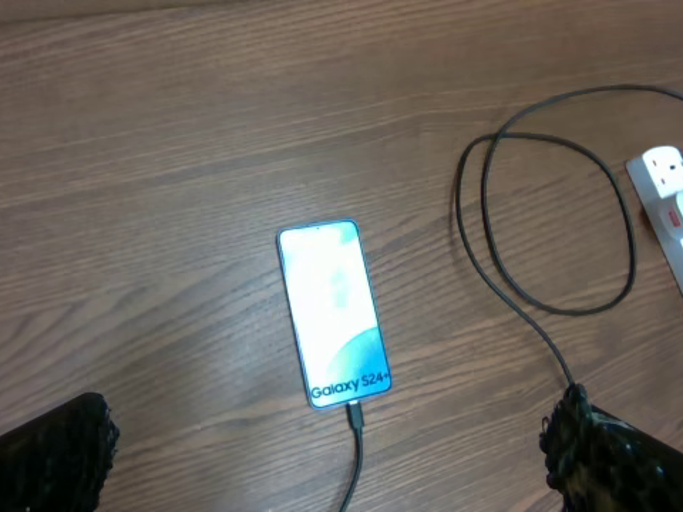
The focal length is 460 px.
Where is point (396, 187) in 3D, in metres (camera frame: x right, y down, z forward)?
(0.054, -0.068, 0.458)

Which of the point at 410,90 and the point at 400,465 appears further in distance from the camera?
the point at 410,90

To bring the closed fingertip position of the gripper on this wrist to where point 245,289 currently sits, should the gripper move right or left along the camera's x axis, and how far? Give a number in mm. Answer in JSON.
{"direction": "left", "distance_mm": 82}

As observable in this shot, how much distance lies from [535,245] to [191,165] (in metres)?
0.353

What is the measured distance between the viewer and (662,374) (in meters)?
0.493

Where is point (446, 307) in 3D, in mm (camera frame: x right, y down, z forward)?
(100, 50, 444)

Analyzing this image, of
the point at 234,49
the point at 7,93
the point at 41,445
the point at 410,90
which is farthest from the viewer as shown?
the point at 410,90

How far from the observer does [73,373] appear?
353mm

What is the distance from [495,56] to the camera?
1.728 feet

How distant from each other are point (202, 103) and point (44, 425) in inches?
15.66

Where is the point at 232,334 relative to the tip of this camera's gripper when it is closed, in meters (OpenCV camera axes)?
(-0.090, 0.033, 0.294)

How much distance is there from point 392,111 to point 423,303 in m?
0.199

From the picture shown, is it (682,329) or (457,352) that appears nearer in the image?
(457,352)

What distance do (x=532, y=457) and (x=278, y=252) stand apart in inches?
12.08

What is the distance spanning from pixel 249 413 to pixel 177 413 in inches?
2.25

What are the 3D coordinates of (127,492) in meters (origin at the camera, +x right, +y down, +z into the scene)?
(-0.162, 0.179, 0.345)

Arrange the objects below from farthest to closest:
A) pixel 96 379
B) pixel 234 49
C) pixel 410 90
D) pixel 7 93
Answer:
pixel 410 90 > pixel 234 49 > pixel 7 93 > pixel 96 379

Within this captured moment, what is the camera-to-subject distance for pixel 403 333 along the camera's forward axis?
16.86 inches

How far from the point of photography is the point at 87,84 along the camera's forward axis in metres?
0.403

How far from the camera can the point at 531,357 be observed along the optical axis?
1.499ft

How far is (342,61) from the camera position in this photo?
0.473 meters

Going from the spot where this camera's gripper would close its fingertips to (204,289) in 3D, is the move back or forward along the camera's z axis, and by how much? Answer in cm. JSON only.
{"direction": "forward", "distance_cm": 29.6}

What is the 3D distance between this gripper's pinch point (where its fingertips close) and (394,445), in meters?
0.340

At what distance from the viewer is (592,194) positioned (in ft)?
1.707

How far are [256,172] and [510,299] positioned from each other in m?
0.275

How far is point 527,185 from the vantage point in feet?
1.639

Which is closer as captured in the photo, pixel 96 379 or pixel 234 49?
pixel 96 379
